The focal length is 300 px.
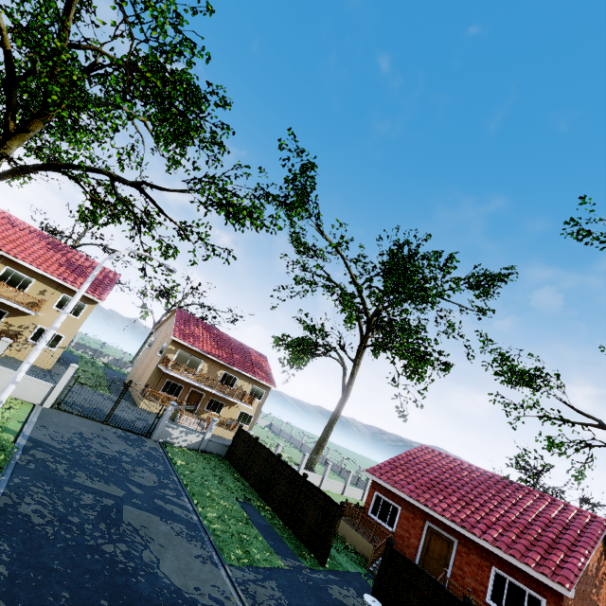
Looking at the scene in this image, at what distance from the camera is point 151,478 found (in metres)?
14.2

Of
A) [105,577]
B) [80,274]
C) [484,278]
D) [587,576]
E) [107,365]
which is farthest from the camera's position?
[107,365]

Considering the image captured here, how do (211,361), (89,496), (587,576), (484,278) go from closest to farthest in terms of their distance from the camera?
(89,496), (587,576), (211,361), (484,278)

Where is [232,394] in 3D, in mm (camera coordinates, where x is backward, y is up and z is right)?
(-30703, -9259, -7148)

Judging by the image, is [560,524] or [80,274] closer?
[560,524]

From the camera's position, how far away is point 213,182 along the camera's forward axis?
41.1ft

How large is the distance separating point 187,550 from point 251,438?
37.4 ft

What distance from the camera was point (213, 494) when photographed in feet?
50.2

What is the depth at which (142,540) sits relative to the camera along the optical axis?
968 cm

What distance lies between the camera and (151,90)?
13977mm

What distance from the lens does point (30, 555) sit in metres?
7.27

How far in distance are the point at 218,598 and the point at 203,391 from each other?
24543 mm

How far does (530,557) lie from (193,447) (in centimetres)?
1949

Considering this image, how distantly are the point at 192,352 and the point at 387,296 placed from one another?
20.3 meters

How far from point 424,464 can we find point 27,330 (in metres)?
31.6

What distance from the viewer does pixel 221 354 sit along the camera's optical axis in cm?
3322

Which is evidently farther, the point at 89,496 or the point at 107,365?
the point at 107,365

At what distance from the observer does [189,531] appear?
11422mm

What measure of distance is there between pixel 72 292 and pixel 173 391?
498 inches

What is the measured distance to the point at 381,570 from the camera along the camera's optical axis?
37.5ft

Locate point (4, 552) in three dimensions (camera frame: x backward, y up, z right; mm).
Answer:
(-7027, -5787, -6929)

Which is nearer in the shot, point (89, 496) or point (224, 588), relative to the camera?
point (224, 588)

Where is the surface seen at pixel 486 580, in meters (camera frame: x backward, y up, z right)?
(-13.88, -12.73, 8.39)
